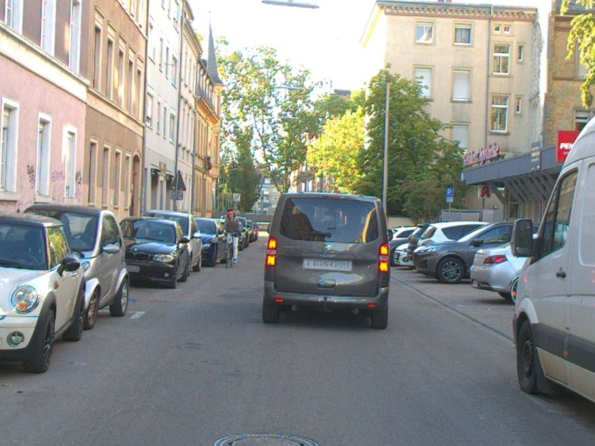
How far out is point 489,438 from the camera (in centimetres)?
729

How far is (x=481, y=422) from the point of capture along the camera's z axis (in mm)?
8068

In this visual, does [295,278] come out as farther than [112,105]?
No

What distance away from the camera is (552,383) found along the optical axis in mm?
9336

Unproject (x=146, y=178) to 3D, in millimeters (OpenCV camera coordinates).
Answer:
(-6413, -1820, 44014)

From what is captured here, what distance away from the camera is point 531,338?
32.6 ft

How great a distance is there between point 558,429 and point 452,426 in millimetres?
869

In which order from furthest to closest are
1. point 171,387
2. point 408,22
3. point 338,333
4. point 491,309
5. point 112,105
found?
point 408,22, point 112,105, point 491,309, point 338,333, point 171,387

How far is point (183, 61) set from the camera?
186 ft

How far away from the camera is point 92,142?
31.5 metres

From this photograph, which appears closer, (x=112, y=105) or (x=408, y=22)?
(x=112, y=105)

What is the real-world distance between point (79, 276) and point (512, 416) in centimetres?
561

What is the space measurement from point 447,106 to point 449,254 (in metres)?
40.2

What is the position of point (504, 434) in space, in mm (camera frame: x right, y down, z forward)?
(1514, 1481, 7537)

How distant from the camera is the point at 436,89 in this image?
221 feet

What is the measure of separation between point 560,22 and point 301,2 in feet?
143

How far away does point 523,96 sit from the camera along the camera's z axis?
67.5 metres

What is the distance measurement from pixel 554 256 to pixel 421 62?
195 ft

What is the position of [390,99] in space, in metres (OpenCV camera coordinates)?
(5.40, -6.87, 59.86)

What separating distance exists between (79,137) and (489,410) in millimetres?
22554

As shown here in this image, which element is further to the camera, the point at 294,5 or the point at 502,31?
the point at 502,31

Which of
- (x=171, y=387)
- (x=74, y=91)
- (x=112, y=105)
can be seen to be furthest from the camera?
(x=112, y=105)

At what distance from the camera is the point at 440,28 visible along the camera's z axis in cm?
6728
